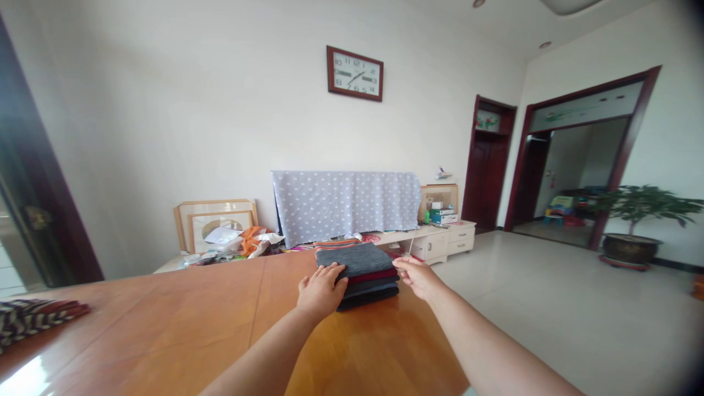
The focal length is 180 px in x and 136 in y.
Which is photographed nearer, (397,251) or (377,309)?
(377,309)

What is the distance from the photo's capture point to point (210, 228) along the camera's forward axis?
1547 millimetres

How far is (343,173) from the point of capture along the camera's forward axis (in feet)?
4.61

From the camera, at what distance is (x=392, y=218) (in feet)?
5.65

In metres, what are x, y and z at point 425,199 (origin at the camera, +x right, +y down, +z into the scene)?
(0.882, -0.056, 2.157)

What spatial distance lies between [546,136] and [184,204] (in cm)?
485.4

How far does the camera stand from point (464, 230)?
2037mm

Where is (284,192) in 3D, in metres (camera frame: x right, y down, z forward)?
(-0.497, -0.102, 1.262)

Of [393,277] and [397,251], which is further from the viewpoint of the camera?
[397,251]

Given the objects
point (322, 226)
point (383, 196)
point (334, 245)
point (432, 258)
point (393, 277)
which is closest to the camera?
point (393, 277)

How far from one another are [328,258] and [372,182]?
1.14 meters

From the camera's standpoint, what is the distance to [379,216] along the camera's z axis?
1642mm

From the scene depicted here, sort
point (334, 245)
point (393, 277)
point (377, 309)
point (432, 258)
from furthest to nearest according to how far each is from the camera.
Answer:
point (432, 258) > point (334, 245) > point (393, 277) > point (377, 309)

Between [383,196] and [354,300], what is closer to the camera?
[354,300]

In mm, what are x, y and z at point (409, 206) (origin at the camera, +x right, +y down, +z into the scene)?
(573, 41, 1789)

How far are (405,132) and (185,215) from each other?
2.18 m

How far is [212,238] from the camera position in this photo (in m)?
1.32

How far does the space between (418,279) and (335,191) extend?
3.661 feet

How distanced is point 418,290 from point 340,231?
1.16 metres

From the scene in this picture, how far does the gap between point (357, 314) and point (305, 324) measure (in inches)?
7.70

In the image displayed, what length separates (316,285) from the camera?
14.54 inches

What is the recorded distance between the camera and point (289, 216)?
1300mm

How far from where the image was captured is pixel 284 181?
123.2 cm
